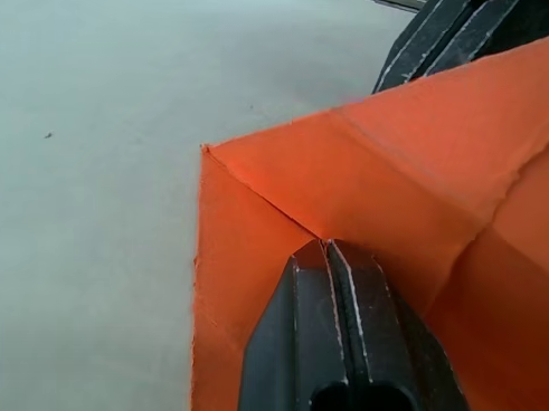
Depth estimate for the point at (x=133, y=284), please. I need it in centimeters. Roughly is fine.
I'd estimate 10 cm.

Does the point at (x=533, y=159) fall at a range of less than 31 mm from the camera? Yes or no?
no

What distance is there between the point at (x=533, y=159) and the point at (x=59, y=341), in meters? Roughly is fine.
0.10 m or so.

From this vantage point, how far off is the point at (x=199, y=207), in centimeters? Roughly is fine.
The depth is 11 cm.

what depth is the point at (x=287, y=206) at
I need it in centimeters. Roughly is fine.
About 10 cm from the camera.

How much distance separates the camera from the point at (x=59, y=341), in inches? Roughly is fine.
4 in, roughly.

